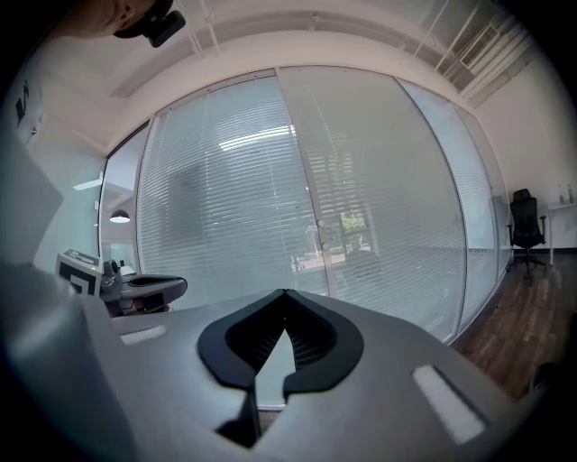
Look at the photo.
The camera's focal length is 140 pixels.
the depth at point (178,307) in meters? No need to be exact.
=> The distance between the lens and point (178,307) is 0.52 m.
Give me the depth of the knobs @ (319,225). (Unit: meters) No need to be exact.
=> The knobs @ (319,225) appears at a camera distance of 0.53 m.
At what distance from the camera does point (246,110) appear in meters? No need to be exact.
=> Seen from the camera, point (246,110) lies at a depth of 0.59 m.
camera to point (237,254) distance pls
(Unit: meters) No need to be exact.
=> Point (237,254) is at a depth of 0.53 m.
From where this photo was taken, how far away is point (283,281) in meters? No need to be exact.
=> Point (283,281) sits 0.52 m from the camera.
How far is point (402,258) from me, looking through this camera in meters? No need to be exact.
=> Seen from the camera, point (402,258) lies at a depth of 0.50 m.
